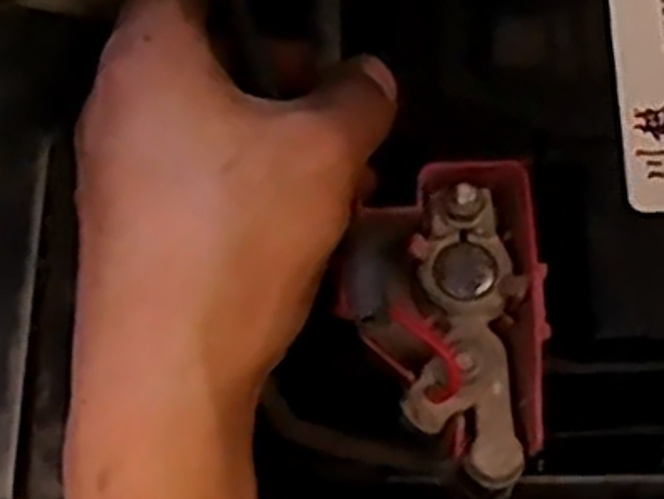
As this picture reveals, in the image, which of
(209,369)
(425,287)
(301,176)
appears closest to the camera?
(209,369)

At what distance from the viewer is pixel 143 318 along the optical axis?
0.744 feet

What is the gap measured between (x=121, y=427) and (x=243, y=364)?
0.027 metres

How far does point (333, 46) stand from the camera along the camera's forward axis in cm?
32.5

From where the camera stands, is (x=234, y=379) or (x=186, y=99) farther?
(x=186, y=99)

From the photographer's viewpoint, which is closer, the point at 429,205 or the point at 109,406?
the point at 109,406

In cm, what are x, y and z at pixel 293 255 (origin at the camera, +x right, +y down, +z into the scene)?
(-0.8, 0.1, 23.8)

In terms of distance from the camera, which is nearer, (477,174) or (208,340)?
(208,340)

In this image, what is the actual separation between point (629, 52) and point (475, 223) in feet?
0.229

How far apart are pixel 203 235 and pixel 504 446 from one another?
105 millimetres

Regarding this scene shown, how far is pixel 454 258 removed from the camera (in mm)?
303

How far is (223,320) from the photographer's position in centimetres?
22.6

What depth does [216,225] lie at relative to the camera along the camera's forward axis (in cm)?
23.2

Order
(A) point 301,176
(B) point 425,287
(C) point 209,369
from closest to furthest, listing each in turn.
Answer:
(C) point 209,369 < (A) point 301,176 < (B) point 425,287

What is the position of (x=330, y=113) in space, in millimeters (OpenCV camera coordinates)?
(0, -32, 262)

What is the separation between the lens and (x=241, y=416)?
0.228 m

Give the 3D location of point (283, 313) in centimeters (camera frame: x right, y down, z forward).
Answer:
(-1.0, 1.4, 23.6)

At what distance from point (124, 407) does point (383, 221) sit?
105mm

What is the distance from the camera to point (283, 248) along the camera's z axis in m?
0.237

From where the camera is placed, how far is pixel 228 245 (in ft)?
0.759

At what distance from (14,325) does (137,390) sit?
84 millimetres

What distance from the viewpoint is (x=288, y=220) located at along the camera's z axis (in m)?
0.239

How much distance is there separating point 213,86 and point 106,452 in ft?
0.284
